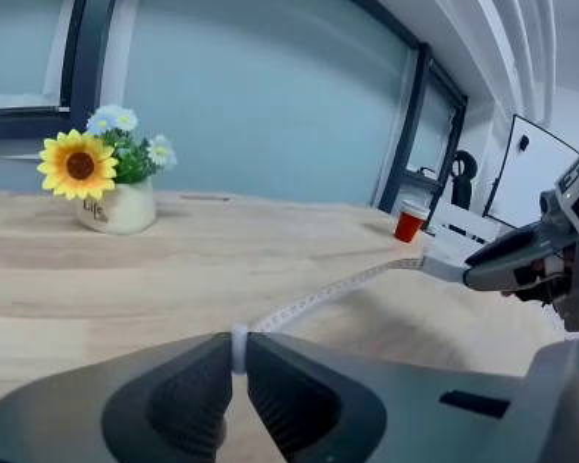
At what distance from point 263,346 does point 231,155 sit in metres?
0.871

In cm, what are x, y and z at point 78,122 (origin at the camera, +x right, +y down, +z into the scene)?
(-60.7, -32.9, 42.3)

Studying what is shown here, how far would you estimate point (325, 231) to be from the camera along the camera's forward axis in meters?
0.495

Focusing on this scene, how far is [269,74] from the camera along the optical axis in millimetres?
779

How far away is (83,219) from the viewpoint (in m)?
0.237

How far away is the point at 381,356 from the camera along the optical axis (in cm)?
20.5

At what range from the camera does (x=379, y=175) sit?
1.445 meters

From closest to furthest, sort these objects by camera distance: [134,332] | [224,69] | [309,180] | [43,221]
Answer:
[134,332] → [43,221] → [224,69] → [309,180]

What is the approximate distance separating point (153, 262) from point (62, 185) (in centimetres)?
14.8

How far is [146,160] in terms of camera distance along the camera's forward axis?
0.237 meters

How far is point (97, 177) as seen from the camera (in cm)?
20.0

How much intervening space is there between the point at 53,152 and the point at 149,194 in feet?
0.484

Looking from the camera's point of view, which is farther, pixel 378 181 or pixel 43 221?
pixel 378 181

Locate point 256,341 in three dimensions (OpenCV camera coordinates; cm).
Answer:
(-1.4, 5.2, 9.8)

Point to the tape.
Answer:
[343,284]

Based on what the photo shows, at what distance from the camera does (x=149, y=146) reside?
208 mm

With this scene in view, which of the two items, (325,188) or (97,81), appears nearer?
(97,81)

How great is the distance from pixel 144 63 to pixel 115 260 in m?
0.735
